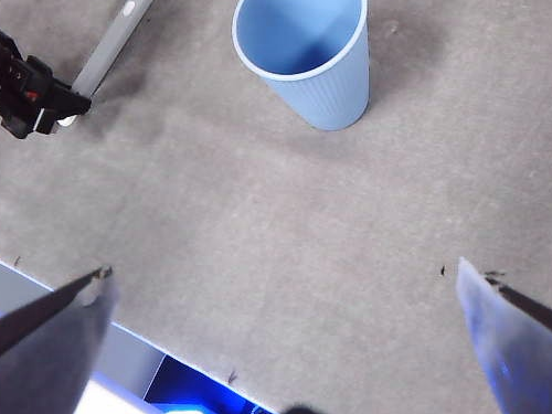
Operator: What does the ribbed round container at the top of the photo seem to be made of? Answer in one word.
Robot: Plastic
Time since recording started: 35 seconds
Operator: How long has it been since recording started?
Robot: It has been 35 seconds since recording started.
Operator: Please report the distance between the lens and the point at 155,409. In centimeters, please. Roughly is fine. Just the number.
Robot: 38
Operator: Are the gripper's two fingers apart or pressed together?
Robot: The gripper's two fingers are apart.
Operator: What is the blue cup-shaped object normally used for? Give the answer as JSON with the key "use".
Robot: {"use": "holding things or liquids"}
Operator: Tell me how far into the scene the spot at 124,25 sits, measured from the camera. In centimeters, please. Roughly is fine. Just the number.
Robot: 46
